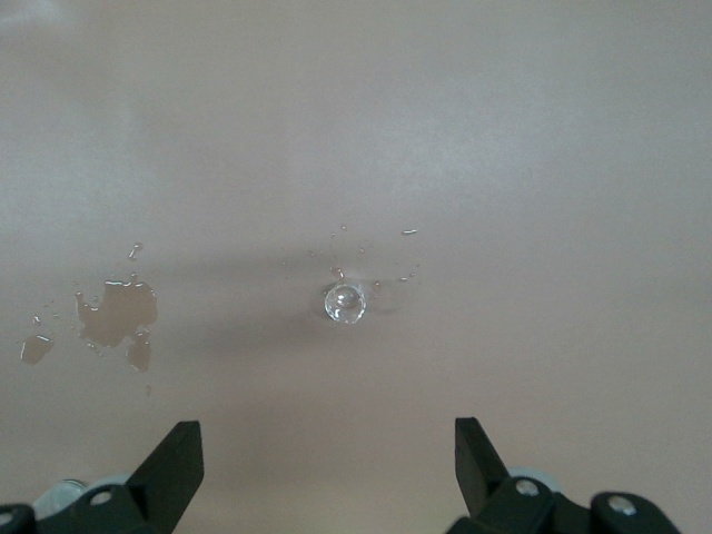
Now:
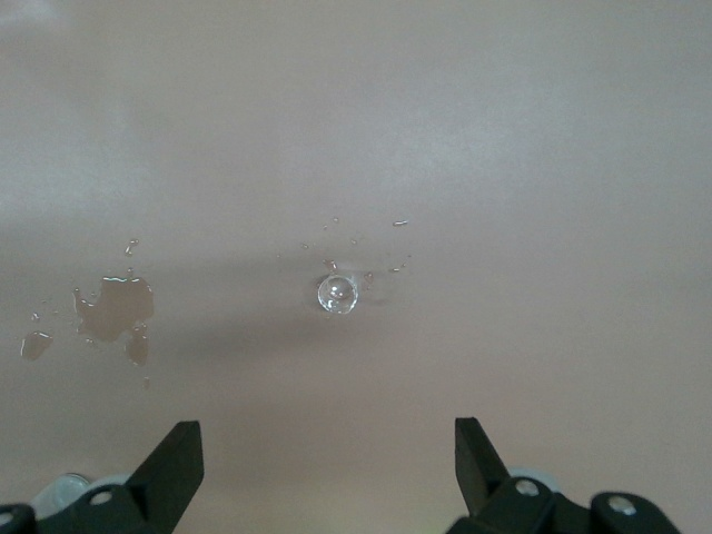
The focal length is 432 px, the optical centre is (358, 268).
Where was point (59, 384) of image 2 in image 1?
[59, 388]
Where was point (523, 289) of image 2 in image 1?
[531, 301]
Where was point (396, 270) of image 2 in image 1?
[404, 280]
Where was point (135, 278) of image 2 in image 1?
[138, 283]
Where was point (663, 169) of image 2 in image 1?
[675, 182]
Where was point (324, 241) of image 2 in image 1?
[331, 249]
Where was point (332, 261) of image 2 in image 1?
[339, 270]
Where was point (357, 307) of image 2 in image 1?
[364, 317]
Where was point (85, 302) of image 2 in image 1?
[87, 306]
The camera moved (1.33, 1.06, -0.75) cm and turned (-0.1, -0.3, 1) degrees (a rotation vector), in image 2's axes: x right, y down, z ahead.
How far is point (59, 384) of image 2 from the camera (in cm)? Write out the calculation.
Same point in image 1: (59, 388)
Lens distortion: small
Corrected for the turn = (59, 388) rotated by (0.1, 0.3, -1) degrees = (65, 392)
Parallax in y = 392 − 384 = 8 px, too small to triangulate
Depth ≈ 65.3 cm
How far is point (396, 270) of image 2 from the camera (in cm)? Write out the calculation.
Same point in image 1: (404, 280)
Lens distortion: small
Corrected for the turn = (404, 280) rotated by (0.1, 0.3, -1) degrees = (406, 278)
Parallax in x = 406 − 396 = 10 px
Pixels from centre = 406 − 358 = 48 px
Depth = (focal length × move right − pixels from centre × move ahead) / parallax = (432 × 1.33 − 48 × (-0.75)) / 10 = (574.56 − (-36)) / 10 = 610.56 / 10 = 61.1 cm
